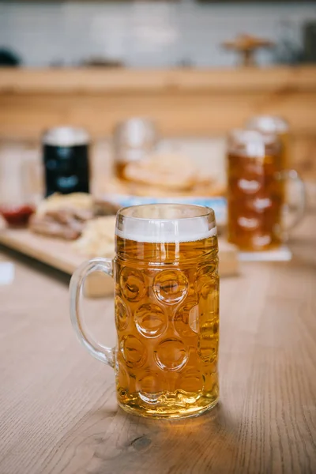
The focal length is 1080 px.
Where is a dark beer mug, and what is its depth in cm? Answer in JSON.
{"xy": [65, 160], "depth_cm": 206.6}
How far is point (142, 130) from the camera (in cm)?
267.9
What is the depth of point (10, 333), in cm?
131.0
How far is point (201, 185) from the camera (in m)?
2.139
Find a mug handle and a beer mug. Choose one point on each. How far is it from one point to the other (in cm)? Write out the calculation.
Mug handle: pixel (77, 311), depth ≈ 107.9 cm
Beer mug: pixel (160, 310), depth ≈ 103.5 cm
Difference in the image plane ≈ 8.4 cm
Depth difference = 107.9 − 103.5 = 4.4 cm
Distance = √(difference in the image plane² + depth difference²) = √(8.4² + 4.4²) = 9.5 cm
